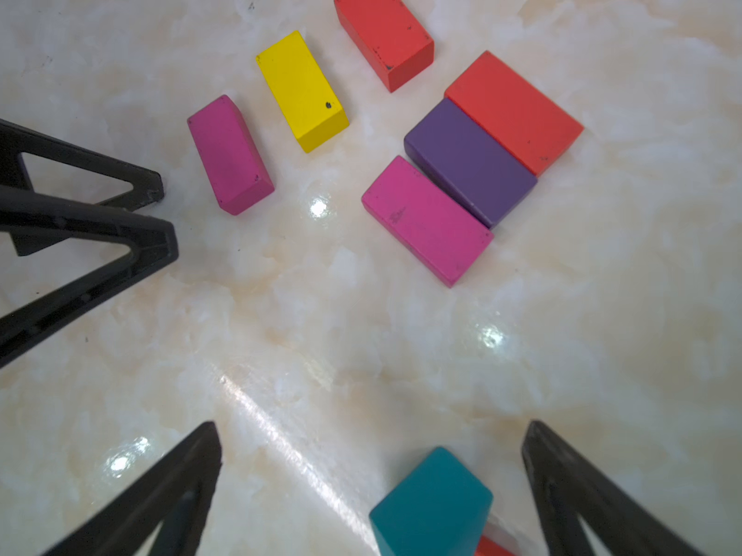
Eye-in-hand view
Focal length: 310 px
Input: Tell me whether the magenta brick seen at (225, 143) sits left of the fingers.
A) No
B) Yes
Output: B) Yes
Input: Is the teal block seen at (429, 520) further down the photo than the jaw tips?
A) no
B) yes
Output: B) yes
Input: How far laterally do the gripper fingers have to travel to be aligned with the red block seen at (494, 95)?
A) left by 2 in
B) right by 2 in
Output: B) right by 2 in
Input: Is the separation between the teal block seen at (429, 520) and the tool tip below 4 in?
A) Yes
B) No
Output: A) Yes
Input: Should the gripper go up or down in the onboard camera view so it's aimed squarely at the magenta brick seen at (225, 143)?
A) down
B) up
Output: B) up
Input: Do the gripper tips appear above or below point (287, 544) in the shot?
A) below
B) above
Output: B) above
